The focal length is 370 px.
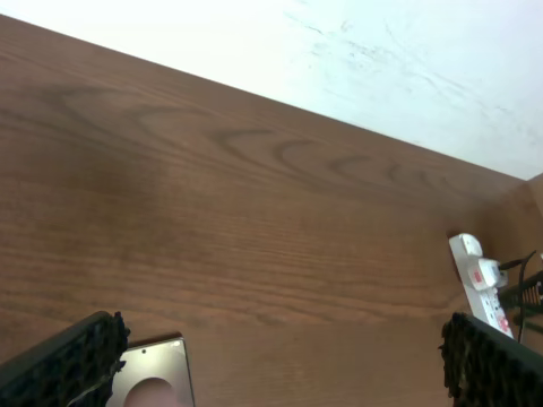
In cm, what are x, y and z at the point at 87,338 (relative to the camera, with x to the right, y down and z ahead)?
(-4.1, 3.0, 8.3)

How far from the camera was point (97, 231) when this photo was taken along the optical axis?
37.6 cm

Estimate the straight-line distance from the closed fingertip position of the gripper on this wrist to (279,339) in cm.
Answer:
34.6

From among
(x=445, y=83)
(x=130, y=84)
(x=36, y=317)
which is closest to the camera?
(x=36, y=317)

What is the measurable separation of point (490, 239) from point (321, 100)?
46.7 cm

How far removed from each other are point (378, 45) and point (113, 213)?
1.373 ft

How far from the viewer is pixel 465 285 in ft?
2.043

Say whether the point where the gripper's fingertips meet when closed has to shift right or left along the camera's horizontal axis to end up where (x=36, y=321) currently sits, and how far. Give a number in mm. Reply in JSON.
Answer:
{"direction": "left", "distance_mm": 203}

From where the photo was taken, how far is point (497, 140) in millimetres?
779

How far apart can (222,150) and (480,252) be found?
1.585 ft

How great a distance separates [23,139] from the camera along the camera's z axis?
38.0 centimetres

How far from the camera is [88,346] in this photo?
83mm

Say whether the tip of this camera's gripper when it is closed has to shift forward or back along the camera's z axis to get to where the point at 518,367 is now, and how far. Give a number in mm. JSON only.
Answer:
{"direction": "back", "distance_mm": 28}

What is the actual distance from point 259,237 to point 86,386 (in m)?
0.384

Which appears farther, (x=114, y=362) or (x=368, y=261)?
(x=368, y=261)

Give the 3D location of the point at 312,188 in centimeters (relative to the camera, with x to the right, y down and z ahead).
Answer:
(6.3, -2.3, 55.4)

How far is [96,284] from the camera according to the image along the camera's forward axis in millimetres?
353

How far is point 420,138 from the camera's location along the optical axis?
741 mm

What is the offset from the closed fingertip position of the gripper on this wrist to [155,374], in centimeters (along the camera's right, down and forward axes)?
(-10.7, 12.1, 23.9)

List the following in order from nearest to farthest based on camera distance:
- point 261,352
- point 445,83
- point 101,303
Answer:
point 101,303 < point 261,352 < point 445,83

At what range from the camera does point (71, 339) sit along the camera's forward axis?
0.078 metres

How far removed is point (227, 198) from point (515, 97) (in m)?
0.570

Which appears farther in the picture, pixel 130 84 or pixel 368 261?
pixel 368 261

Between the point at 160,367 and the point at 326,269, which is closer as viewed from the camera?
the point at 160,367

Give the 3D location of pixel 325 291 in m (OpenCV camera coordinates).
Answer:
(0.071, 0.115, 0.479)

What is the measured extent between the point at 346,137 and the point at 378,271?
0.247 meters

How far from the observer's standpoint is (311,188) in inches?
21.75
